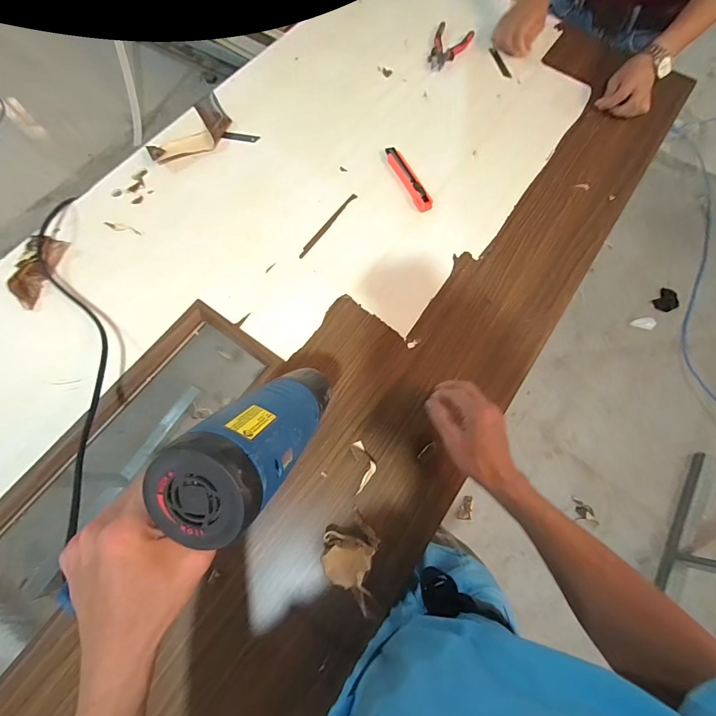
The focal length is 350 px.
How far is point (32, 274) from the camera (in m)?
0.569
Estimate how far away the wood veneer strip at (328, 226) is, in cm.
63.5
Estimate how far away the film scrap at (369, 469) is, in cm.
49.4
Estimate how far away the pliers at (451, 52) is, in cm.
79.9
